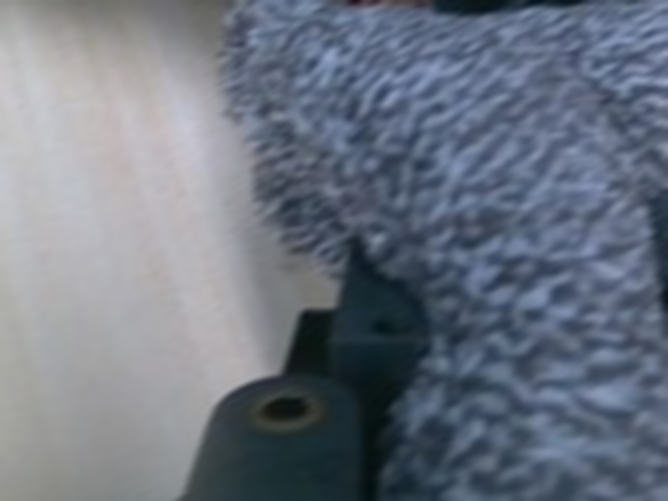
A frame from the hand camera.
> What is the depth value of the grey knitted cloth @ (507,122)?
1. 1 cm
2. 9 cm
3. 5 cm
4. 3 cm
2.
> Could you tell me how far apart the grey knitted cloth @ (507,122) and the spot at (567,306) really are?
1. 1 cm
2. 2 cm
2.
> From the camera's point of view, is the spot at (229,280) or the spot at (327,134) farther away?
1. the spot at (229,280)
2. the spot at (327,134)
1.
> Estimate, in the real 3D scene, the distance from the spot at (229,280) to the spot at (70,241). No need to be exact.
3 cm
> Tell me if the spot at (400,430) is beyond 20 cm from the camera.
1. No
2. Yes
1.
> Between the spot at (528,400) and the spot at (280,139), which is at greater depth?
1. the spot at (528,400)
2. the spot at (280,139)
2.
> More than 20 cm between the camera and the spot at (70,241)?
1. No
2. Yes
1.
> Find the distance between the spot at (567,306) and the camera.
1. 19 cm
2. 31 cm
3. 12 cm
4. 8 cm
4.
